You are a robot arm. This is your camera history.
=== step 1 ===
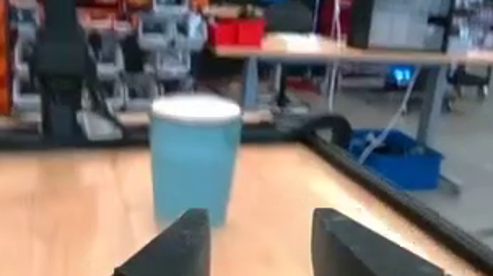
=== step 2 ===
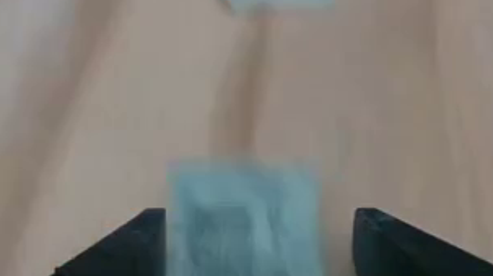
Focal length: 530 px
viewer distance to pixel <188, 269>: 11 cm.
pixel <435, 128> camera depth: 13 cm.
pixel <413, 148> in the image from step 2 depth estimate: 13 cm.
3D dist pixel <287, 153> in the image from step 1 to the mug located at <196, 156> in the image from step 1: 31 cm.
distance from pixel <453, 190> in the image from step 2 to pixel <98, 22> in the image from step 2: 11 cm.
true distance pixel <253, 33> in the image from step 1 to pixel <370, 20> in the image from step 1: 59 cm.
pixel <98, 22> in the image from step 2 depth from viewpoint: 16 cm.
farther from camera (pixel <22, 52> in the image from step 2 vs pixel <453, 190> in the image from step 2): Pixel <22, 52> in the image from step 2.
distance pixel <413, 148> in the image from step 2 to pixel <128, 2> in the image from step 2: 10 cm.
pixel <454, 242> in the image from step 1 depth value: 53 cm.
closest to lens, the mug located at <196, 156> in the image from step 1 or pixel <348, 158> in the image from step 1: The mug located at <196, 156> in the image from step 1.
